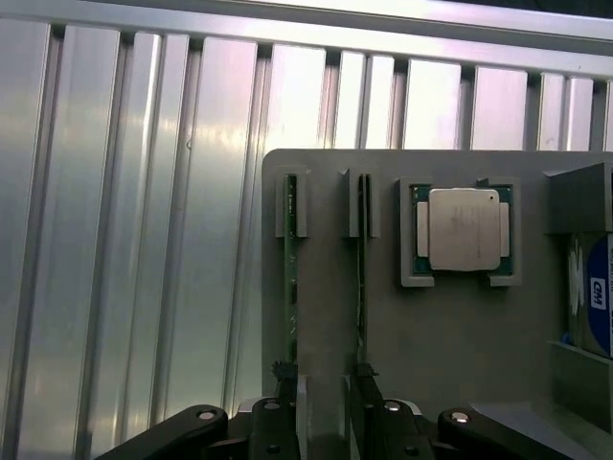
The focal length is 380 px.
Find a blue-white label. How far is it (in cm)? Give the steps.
Pixel: (599, 273)
Endpoints: (599, 241), (599, 344)
Apparent size = 344 - 241 = 103 px
True size ≈ 5.1 cm
Distance from the camera = focal length × true size / apparent size = 380 × 5.1 / 103 = 18.8 cm
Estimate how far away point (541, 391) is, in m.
0.208
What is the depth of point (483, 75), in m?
0.219
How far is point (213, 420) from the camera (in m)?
0.091
